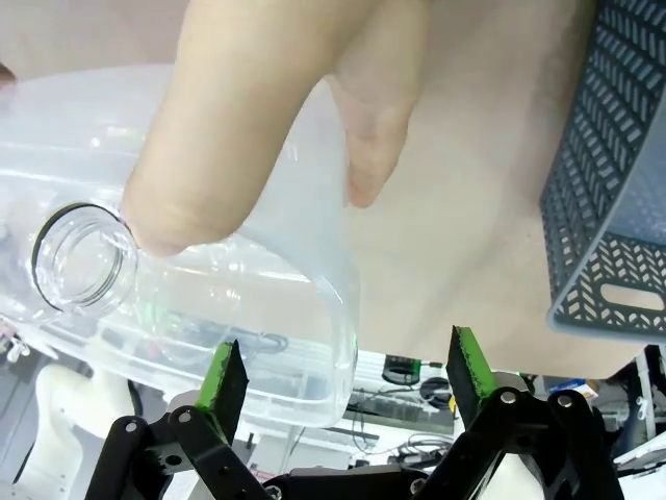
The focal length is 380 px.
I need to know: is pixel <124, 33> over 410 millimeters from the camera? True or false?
false
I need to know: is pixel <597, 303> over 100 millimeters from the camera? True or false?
true
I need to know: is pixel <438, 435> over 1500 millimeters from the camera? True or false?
false
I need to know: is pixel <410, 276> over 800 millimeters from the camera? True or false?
false
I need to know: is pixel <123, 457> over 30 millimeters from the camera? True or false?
true
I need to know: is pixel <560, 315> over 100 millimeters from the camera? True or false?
true
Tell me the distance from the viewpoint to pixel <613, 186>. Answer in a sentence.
Along the camera's viewing axis, pixel <613, 186> is 171 millimeters out.
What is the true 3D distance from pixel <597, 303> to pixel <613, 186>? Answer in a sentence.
In the real scene, pixel <597, 303> and pixel <613, 186> are separated by 134 millimeters, point to point.
